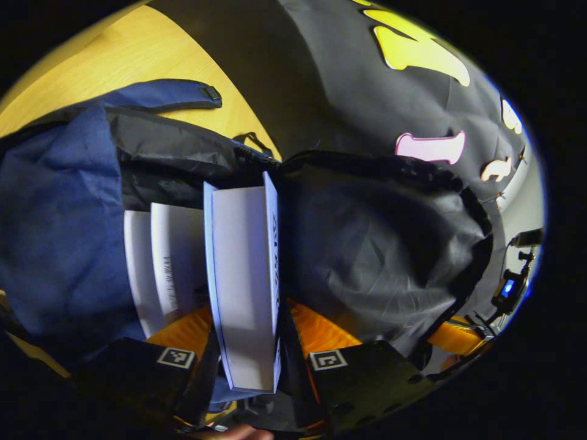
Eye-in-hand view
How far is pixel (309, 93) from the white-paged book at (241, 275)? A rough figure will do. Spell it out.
Forty-two centimetres

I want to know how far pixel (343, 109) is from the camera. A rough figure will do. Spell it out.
Thirty-seven centimetres

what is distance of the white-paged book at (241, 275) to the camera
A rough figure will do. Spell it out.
Nine centimetres

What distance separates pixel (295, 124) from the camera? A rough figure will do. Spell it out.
Forty-three centimetres

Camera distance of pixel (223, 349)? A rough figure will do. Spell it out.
Eight centimetres

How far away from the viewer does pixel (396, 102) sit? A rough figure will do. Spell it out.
Thirty-two centimetres

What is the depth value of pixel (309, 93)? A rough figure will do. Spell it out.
Thirty-three centimetres

